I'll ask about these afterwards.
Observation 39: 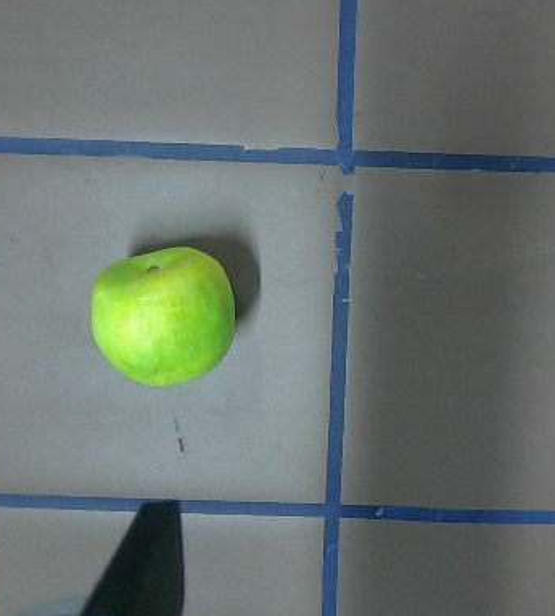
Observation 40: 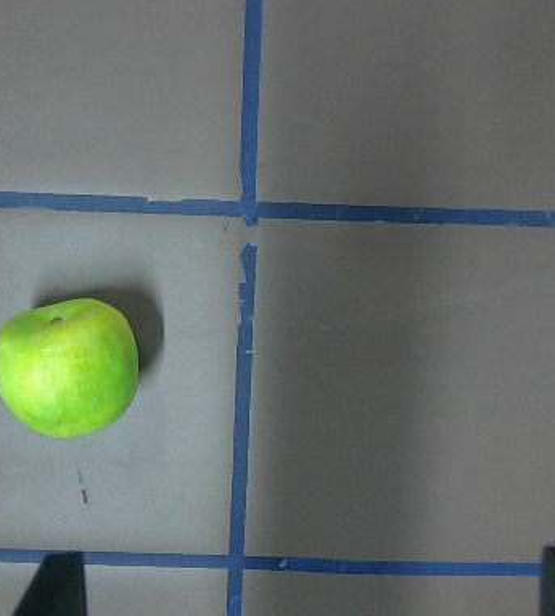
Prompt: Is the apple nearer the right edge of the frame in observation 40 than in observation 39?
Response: no

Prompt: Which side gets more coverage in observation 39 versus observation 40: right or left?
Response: left

